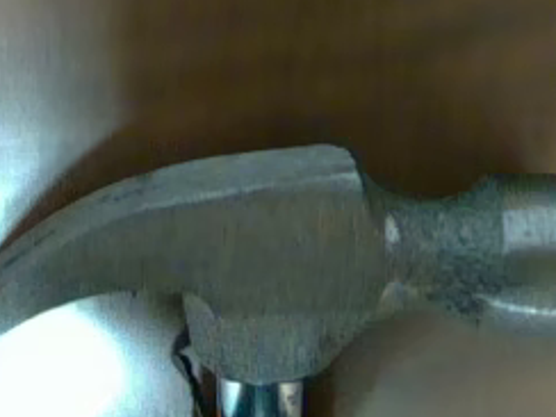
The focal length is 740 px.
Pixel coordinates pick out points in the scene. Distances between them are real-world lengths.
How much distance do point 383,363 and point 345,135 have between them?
0.100 feet

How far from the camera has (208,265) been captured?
0.232 ft

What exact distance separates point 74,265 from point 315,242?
25 millimetres

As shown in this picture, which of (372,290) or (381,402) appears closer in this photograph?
(372,290)

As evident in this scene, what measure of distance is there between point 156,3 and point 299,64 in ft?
0.051

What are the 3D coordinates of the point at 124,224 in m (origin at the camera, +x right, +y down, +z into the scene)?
(-0.015, 0.002, 0.072)

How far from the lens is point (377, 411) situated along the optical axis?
9.6 cm

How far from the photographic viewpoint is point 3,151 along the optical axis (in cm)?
7.9

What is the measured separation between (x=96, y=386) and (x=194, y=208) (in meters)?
0.035

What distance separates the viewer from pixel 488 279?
71mm

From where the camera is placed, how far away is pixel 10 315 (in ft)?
0.271

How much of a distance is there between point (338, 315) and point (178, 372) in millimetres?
30

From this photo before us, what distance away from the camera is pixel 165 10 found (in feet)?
0.240

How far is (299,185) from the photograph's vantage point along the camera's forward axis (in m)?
0.069

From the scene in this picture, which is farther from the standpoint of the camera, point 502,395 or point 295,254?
point 502,395

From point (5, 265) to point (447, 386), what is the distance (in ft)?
0.183

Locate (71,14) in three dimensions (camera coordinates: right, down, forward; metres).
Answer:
(-0.021, -0.019, 0.073)

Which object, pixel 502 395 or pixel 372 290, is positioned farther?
pixel 502 395

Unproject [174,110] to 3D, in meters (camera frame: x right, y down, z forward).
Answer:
(-0.011, -0.010, 0.078)

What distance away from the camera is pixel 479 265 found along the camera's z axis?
70 mm

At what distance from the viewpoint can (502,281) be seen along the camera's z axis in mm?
70
